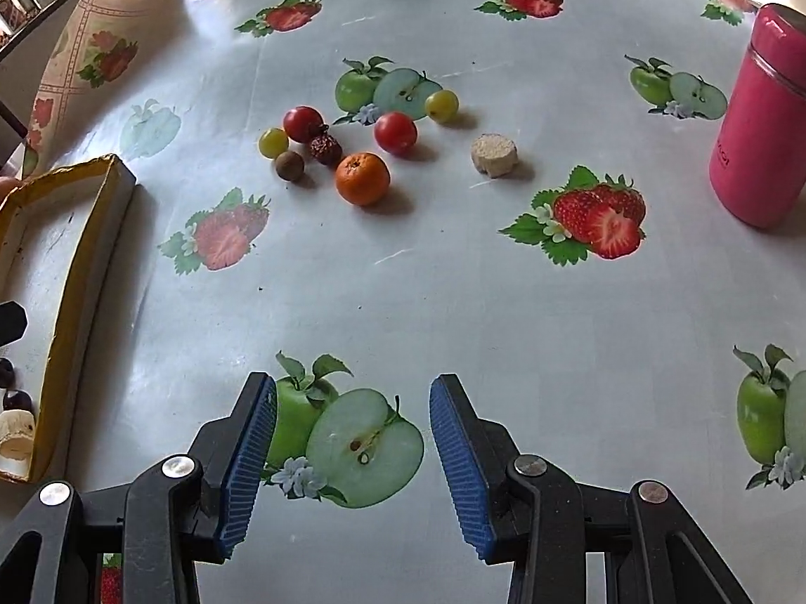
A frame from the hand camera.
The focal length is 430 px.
Question: Which way along the image's horizontal axis does the yellow-rimmed tray at pixel <43, 253> need to go to meet the orange at pixel <364, 174>? Reply with left or right.
Answer: right

Question: If the robot picked up the yellow-rimmed tray at pixel <43, 253> and set it down at the pale round slice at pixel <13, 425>, would the object move farther from the camera or closer to the camera?
Answer: closer

Question: Relative to the pale round slice, tell me if the orange at pixel <364, 174> is right or left in the image.
Answer: right

Question: Is the orange at pixel <364, 174> small enough across to fit between gripper fingers set to 2 cm? Answer yes or no.
Answer: no

Question: In the image, to move the pale round slice to the orange at pixel <364, 174>, is the direction down or up?
Answer: up

Question: To head to the pale round slice, should the yellow-rimmed tray at pixel <43, 253> move down or up in the image?
Answer: down

